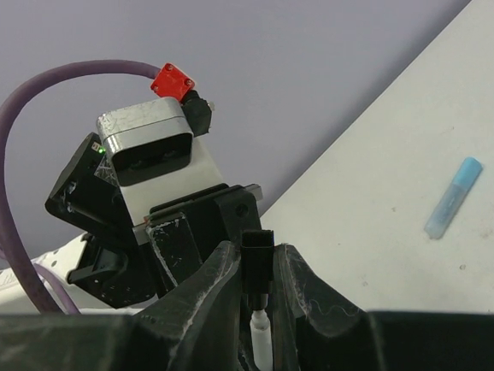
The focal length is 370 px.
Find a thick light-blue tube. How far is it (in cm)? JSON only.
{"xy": [462, 183], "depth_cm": 47.8}
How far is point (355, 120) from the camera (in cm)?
73.9
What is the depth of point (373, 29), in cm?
67.0
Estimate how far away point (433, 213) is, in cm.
47.9
